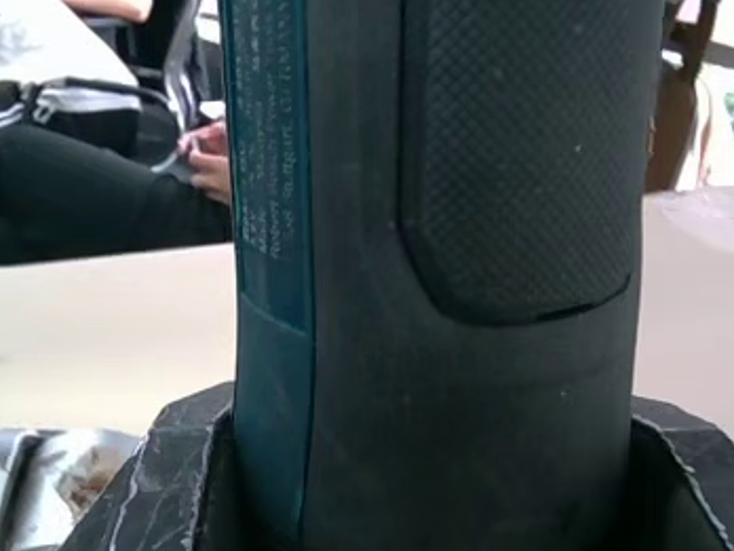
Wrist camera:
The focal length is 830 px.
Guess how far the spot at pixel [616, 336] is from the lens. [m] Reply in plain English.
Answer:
Maybe 0.069 m.
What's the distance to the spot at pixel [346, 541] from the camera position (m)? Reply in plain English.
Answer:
0.069 m or so.
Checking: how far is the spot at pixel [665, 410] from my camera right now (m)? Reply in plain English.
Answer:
Estimated at 0.081 m.
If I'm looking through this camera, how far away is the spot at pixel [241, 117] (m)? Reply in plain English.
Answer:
The camera is 0.067 m from the spot at pixel [241, 117].
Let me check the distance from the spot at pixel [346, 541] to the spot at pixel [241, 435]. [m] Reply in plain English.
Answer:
My estimate is 0.015 m.
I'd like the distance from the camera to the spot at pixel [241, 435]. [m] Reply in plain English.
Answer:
The spot at pixel [241, 435] sits about 0.077 m away.
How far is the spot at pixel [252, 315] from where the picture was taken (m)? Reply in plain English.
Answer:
The camera is 0.070 m from the spot at pixel [252, 315].
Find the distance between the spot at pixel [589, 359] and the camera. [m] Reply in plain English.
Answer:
Roughly 0.067 m from the viewpoint.
